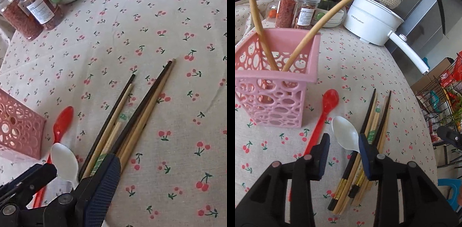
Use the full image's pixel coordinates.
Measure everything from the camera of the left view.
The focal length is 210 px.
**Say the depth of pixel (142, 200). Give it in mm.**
200

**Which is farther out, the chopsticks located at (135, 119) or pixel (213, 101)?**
chopsticks located at (135, 119)

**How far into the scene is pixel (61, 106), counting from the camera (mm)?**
317

